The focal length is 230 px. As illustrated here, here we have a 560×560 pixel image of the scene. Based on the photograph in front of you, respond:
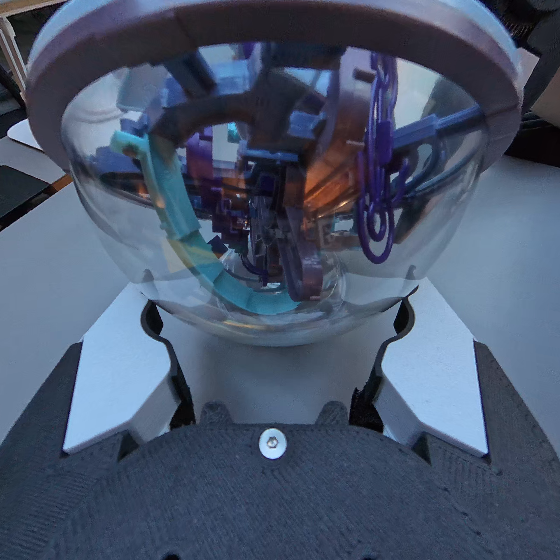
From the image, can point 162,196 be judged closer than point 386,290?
Yes

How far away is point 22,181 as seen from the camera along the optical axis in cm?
27.8

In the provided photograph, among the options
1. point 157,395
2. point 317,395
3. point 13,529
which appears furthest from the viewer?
point 317,395

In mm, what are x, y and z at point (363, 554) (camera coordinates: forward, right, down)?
(37, 13, 43)

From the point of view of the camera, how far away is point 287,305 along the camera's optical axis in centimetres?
9.1

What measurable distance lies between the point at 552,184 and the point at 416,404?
1.107ft

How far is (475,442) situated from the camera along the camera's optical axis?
54 millimetres

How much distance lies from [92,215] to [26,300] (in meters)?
0.188

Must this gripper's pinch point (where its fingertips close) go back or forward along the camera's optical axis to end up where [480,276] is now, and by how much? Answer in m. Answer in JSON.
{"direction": "forward", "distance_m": 0.040}

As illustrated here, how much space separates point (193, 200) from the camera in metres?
0.074

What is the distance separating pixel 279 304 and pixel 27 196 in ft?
1.135

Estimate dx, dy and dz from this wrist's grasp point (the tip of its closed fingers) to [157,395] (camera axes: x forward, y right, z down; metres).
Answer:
(-0.089, -0.033, 0.046)

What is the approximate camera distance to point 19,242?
22.8 centimetres

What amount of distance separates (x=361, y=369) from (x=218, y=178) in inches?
5.79

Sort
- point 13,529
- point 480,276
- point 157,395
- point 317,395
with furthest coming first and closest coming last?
point 480,276 → point 317,395 → point 157,395 → point 13,529

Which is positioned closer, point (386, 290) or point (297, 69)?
point (297, 69)

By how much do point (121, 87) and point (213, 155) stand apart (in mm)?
22

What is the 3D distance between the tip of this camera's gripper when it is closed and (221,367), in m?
0.085

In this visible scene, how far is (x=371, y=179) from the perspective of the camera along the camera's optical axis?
6.5 centimetres

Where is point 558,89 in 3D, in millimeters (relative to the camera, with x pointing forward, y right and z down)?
(213, 252, -172)

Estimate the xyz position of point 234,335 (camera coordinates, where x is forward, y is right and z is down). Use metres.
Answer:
(0.108, -0.021, 0.026)

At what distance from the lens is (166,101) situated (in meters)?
0.053

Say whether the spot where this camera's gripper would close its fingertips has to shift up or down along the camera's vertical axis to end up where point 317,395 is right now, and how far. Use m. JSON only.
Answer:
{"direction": "down", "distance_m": 0.088}

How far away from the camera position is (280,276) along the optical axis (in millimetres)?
85

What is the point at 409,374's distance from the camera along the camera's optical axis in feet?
0.223

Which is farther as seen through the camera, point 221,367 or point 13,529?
point 221,367

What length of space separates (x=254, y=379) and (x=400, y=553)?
127 mm
